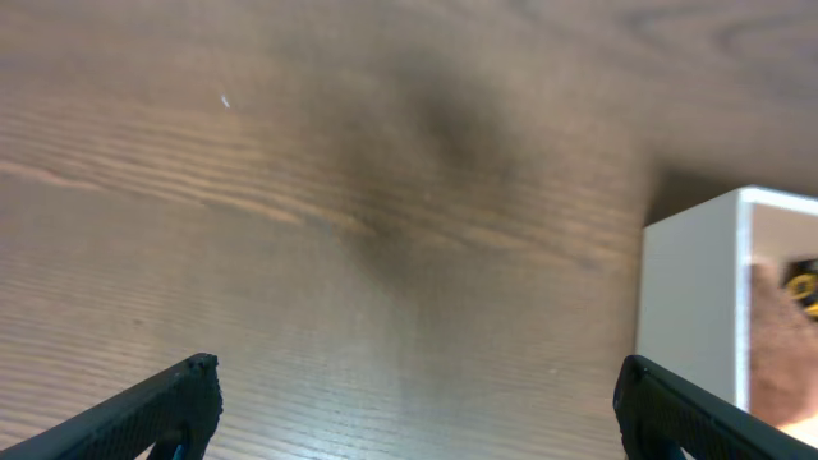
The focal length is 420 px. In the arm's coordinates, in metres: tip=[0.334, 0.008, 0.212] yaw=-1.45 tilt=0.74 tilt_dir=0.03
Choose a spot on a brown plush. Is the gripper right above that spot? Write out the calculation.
Brown plush: at (782, 327)
Spot straight below the gripper: (386, 358)
Gap right in the picture ≈ 0.229 m
Gap up in the picture ≈ 0.020 m
Picture right, in the arm's axes = (cos(yaw), sin(yaw)) = (cos(-1.45), sin(-1.45)) = (0.121, -0.993)
Picture up, in the arm's axes = (-sin(yaw), cos(yaw)) = (0.993, 0.121)
Move = gap right · picture right + gap up · picture up = 0.229 · (0.121, -0.993) + 0.020 · (0.993, 0.121) = (0.048, -0.225) m
Goal = tip + move = (0.334, 0.008) + (0.048, -0.225) = (0.382, -0.217) m
Distance to move = √(0.048² + (-0.225)²) = 0.230 m
Lined up (within 0.02 m)? 0.230 ≥ 0.02, so no
